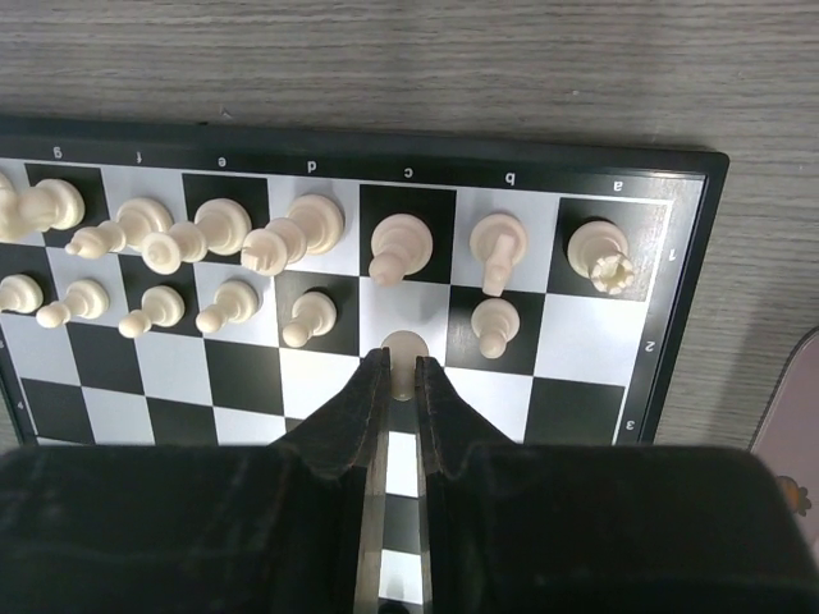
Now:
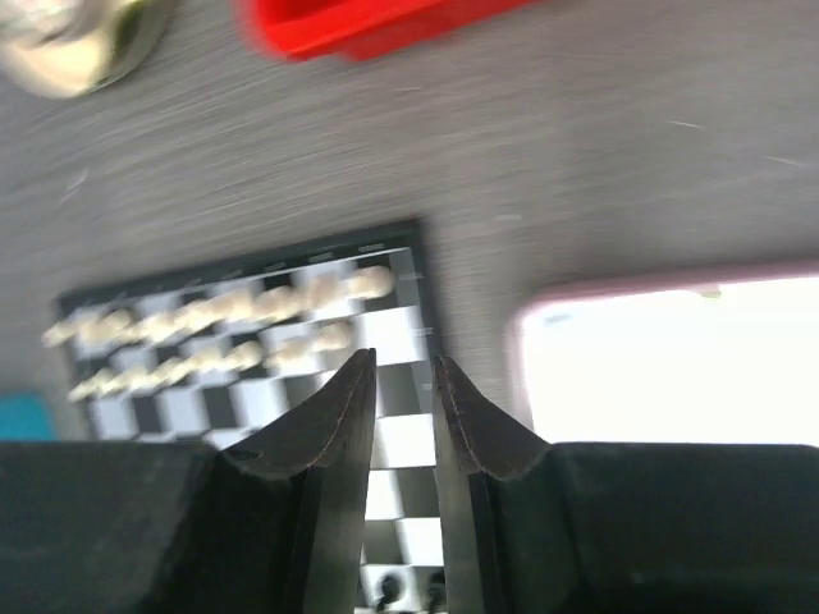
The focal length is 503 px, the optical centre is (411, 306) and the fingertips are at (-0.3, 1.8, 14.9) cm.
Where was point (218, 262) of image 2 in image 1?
[294, 140]
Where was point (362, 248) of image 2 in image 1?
[606, 183]
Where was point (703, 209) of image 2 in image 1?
out of view
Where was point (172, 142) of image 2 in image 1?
out of view
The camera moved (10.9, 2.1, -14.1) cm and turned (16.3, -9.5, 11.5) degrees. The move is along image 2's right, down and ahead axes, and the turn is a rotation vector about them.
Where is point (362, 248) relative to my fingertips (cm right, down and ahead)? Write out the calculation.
Match in image 1: (606, 183)
Lens distortion: small
Without the rotation = (606, 183) rotated by (-16.3, 9.5, -11.5) degrees = (683, 278)
Disparity in x = 683 - 362 = 321 px
Pixels from centre = 683 - 411 = 272 px
Depth = (focal length · move right - pixels from centre · move ahead) / disparity = (503 · 10.9 - 272 · (-14.1)) / 321 = (5482.7 - (-3835.2)) / 321 = 9317.9 / 321 = 29.0 cm
Right of the camera = (x - centre x) · depth / focal length = (362 - 411) · 29.0 / 503 = -2.8 cm
Down from the camera = (y - centre y) · depth / focal length = (248 - 306) · 29.0 / 503 = -3.3 cm
Offset = (right, down, depth) - fingertips = (-2.8, -3.3, 29.0) - (-0.3, 1.8, 14.9) = (-2.5, -5.1, 14.1) cm
Is that point where the fingertips would close? no
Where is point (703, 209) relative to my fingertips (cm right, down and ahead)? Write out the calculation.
Match in image 1: out of view, so can't triangulate
Depth by eye ≈ 24.6 cm
Right of the camera = (x - centre x) · depth / focal length = (703 - 411) · 24.6 / 503 = 14.3 cm
Down from the camera = (y - centre y) · depth / focal length = (209 - 306) · 24.6 / 503 = -4.7 cm
Offset = (right, down, depth) - fingertips = (14.3, -4.7, 24.6) - (-0.3, 1.8, 14.9) = (14.6, -6.5, 9.7) cm
Is that point where the fingertips would close? no
